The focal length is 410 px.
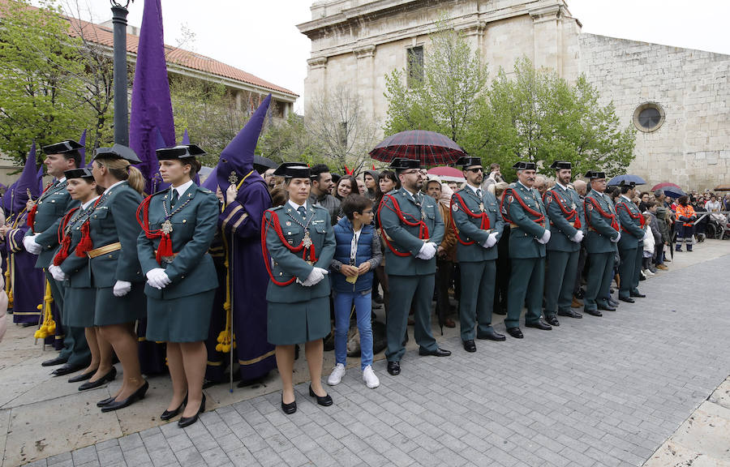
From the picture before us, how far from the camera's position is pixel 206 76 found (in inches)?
1015

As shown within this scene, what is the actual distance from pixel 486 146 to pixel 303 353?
15.2m

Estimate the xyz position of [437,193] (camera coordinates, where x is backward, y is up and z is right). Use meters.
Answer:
(-6.20, 0.61, 1.11)

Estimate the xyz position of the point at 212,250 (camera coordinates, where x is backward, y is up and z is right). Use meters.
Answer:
(-3.99, -0.17, -1.50)

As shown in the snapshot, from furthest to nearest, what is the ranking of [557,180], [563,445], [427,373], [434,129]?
1. [434,129]
2. [557,180]
3. [427,373]
4. [563,445]

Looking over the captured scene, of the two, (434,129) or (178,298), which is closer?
(178,298)

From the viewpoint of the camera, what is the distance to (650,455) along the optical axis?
9.73 ft

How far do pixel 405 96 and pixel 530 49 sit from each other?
879 cm

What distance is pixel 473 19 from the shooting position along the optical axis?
2467 cm

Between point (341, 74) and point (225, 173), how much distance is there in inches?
1146

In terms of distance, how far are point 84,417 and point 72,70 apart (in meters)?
13.9

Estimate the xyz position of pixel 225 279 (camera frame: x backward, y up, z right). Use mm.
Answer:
(-4094, -462, -1412)

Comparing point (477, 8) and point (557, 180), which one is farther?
point (477, 8)

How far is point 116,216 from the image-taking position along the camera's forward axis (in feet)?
11.6

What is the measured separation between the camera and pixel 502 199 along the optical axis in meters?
6.07

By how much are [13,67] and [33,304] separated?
11071 mm

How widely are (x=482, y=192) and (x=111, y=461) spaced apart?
471 cm

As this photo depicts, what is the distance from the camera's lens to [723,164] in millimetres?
20188

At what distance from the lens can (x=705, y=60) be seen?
784 inches

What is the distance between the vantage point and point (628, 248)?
7492 millimetres

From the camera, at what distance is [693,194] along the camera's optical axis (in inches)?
781

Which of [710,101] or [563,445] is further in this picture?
[710,101]

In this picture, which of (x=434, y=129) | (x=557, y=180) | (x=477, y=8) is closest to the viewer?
(x=557, y=180)
